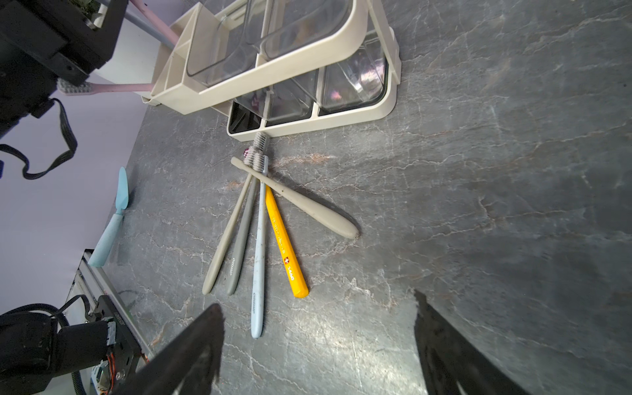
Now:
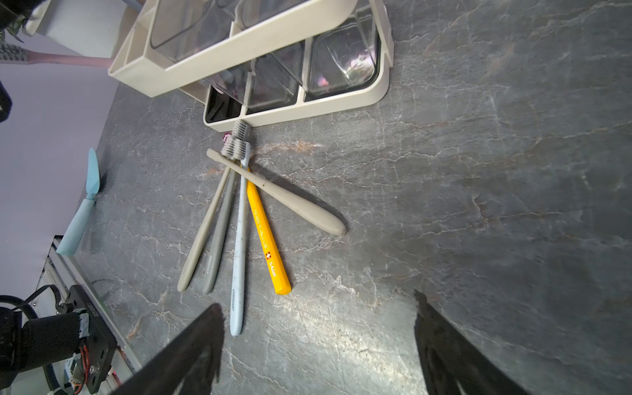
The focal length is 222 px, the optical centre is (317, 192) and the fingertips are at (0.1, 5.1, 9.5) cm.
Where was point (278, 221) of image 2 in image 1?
[295, 228]
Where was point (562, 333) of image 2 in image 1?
[573, 326]
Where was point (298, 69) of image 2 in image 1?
[313, 87]
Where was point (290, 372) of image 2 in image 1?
[309, 373]
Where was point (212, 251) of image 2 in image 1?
[234, 258]
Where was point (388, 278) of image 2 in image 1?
[401, 279]
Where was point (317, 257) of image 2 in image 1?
[333, 261]
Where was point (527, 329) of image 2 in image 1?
[538, 324]
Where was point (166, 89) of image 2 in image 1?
[199, 108]
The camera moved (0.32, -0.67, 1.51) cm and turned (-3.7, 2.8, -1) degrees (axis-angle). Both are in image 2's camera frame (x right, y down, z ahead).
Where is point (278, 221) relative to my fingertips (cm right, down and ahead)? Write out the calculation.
In image 1: (295, 228)
Lens distortion: small
Corrected for the turn = (295, 228) rotated by (3.7, -2.8, 1) degrees = (284, 213)
Disparity in y = 213 - 221 = -8 px, too small to triangulate
Depth by eye: about 22.1 cm
Right of the camera: about -3.9 cm
Down from the camera: about 2.7 cm
Offset = (right, down, depth) - fingertips = (-3.9, 2.7, 22.1) - (0.1, 5.1, 9.5) = (-4.0, -2.4, 12.6) cm
Between the fingers? no
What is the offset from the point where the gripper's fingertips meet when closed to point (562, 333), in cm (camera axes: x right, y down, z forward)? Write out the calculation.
In image 1: (573, 326)
Lens distortion: small
Corrected for the turn = (573, 326) rotated by (3.7, -2.8, 1) degrees = (539, 305)
Disparity in y = 305 - 333 = -28 px
Pixels from centre = 305 - 192 = 113 px
Depth = (focal length * move down - pixels from centre * move ahead) / disparity = (222 * (-0.67) - 113 * 1.51) / (-28) = (-148.74 - 170.63) / (-28) = -319.37 / (-28) = 11.4 cm
Right of the camera: about 12.6 cm
Down from the camera: about 6.8 cm
Offset = (right, down, depth) - fingertips = (12.6, 6.8, 11.4) - (0.1, 5.1, 9.5) = (12.5, 1.7, 1.9) cm
Between the fingers? no
